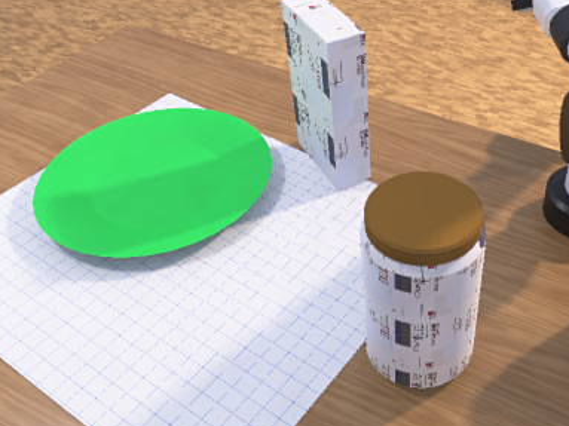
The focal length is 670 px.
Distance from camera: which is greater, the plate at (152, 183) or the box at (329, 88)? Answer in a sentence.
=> The plate lies farther out.
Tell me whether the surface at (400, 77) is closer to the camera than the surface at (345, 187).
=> No
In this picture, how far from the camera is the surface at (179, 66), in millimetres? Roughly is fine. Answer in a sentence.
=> That's 875 millimetres.
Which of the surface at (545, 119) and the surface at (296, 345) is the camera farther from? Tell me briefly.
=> Probably the surface at (545, 119).
